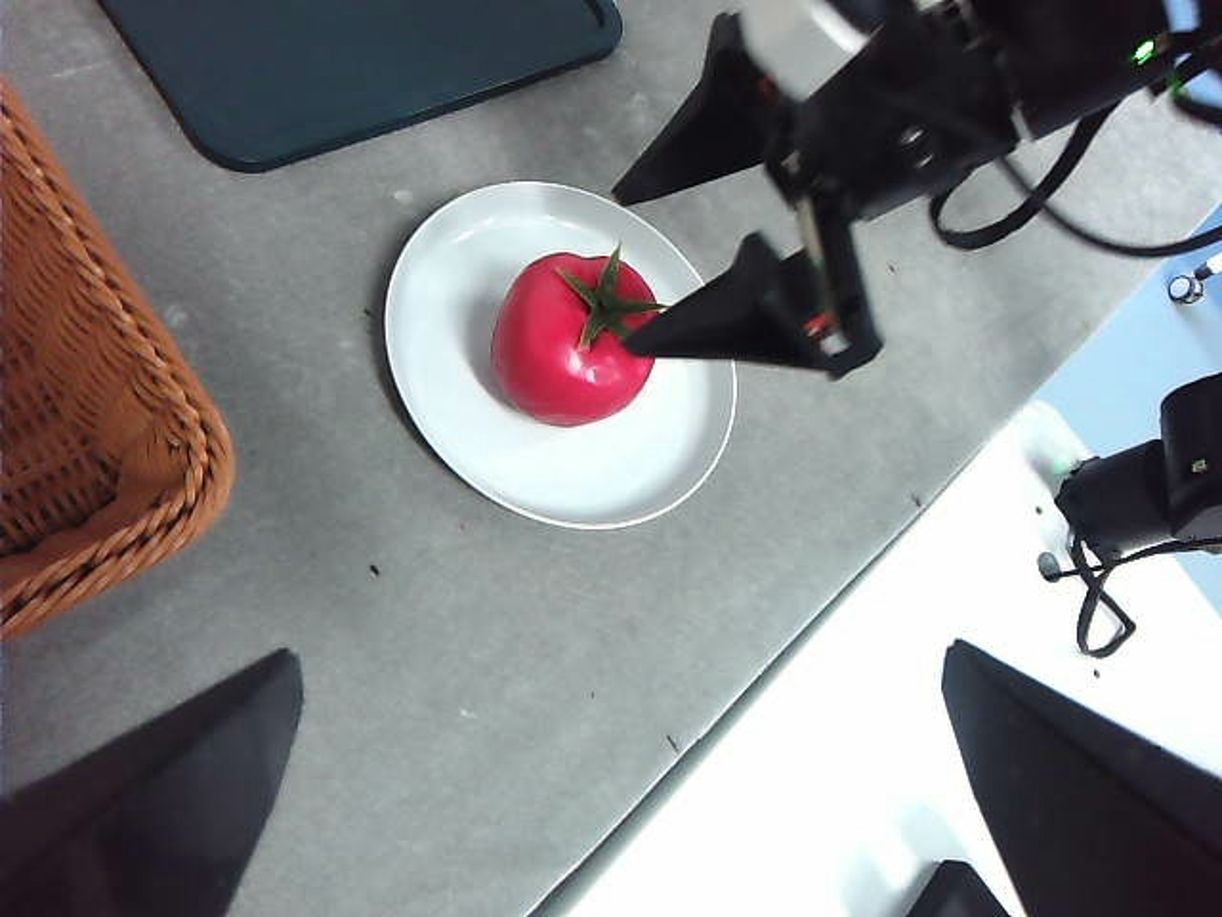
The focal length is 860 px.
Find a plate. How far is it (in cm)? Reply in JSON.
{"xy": [478, 430], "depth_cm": 41.3}
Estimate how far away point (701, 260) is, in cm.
51.2
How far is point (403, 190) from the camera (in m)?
0.440
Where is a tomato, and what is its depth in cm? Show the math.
Pixel: (568, 341)
Edges: (574, 255), (574, 425)
Apparent size = 425 − 255 = 170 px
Physical size ≈ 7.7 cm
Distance from the camera = focal length × physical size ÷ apparent size = 860 × 7.7 ÷ 170 = 39.0 cm
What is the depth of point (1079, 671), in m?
0.535
